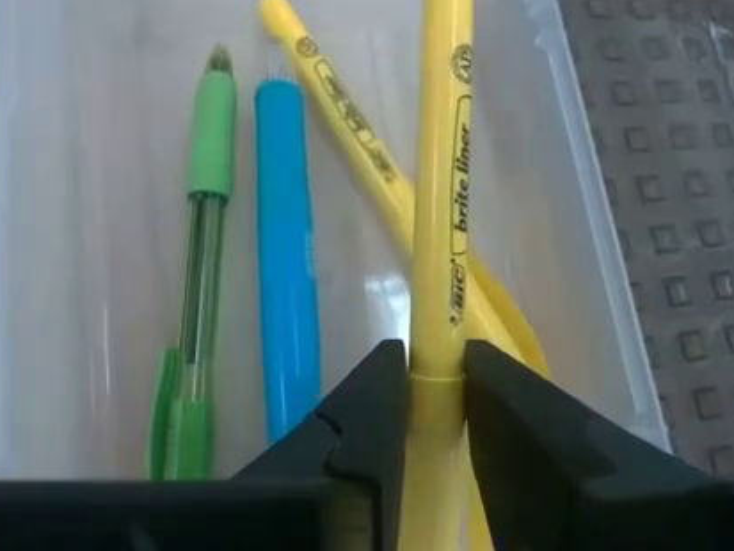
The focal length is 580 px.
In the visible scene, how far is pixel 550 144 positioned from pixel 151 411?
0.421ft

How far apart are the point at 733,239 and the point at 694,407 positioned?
0.057 metres

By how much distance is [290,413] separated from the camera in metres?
0.130

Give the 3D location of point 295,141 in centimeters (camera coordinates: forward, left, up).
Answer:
(14.9, 1.8, 3.5)

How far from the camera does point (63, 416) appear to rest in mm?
137

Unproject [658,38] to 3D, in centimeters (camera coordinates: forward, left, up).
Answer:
(19.6, -10.2, 8.3)

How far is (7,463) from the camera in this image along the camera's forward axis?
13.2 centimetres

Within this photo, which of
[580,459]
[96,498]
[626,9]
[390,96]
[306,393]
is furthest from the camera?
[626,9]

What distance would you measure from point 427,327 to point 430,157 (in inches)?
1.12

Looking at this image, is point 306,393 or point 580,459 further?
point 306,393

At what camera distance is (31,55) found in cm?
15.6

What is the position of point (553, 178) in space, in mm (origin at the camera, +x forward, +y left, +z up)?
(165, -54, 28)

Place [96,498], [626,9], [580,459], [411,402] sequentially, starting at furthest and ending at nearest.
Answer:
[626,9] > [411,402] > [580,459] > [96,498]

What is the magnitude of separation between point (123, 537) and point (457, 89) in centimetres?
8.2

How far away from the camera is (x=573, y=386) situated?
0.154m

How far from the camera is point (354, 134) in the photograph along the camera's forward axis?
0.155m

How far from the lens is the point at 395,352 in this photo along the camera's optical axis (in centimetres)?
9.8

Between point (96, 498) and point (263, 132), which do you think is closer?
point (96, 498)

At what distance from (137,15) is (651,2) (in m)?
0.172

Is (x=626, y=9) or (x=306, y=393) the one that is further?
(x=626, y=9)

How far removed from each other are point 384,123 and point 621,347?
9.0 cm

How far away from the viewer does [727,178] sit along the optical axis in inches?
7.36

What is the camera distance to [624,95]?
0.189 meters
